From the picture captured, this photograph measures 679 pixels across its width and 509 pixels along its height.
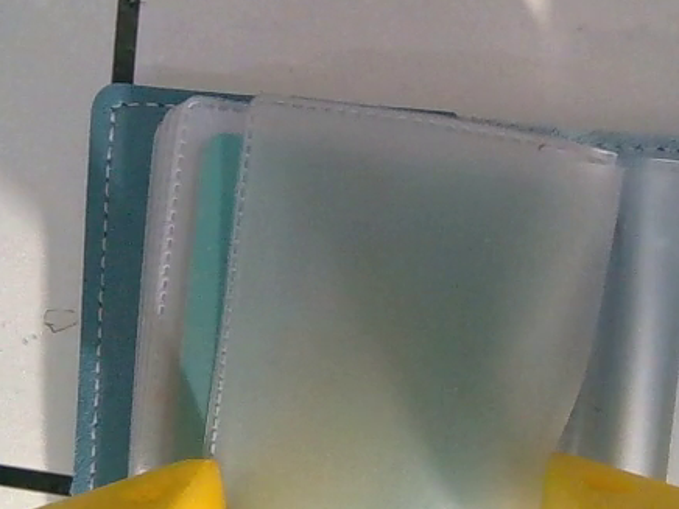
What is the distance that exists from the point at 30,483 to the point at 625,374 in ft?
0.35

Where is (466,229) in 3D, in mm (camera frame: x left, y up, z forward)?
(-19, 4, 92)

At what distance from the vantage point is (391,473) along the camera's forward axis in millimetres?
94

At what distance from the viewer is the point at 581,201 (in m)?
0.09

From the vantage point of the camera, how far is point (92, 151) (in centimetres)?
10.6

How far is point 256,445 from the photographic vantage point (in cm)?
9.6

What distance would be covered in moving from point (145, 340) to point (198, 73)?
0.04 metres

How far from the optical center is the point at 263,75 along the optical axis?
10.4 centimetres

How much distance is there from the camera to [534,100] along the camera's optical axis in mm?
98

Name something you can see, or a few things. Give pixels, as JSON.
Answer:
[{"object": "clear sleeve", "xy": [405, 351]}]

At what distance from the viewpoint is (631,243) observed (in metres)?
0.09

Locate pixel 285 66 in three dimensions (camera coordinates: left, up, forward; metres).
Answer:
(0.009, 0.031, 0.103)

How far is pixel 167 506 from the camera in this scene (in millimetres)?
75

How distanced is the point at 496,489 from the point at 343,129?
0.06 metres
